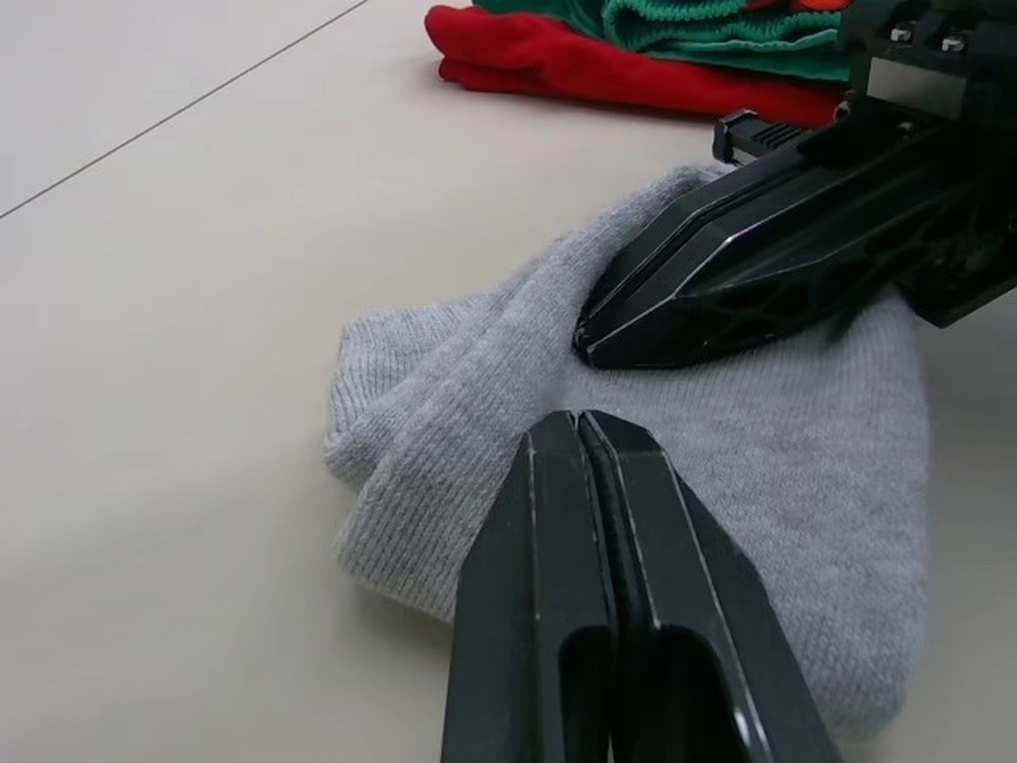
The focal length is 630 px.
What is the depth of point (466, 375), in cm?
9.7
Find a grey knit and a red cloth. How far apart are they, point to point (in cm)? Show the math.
Grey knit: at (800, 436), depth ≈ 10.3 cm
Red cloth: at (528, 54), depth ≈ 26.1 cm
Offset in the image plane ≈ 15.1 cm
Depth offset = 26.1 - 10.3 = 15.8 cm
Distance = sqrt(offset in the image plane^2 + depth offset^2) = sqrt(15.1^2 + 15.8^2) = 21.9 cm
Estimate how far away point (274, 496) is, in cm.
11.5
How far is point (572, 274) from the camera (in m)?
0.114
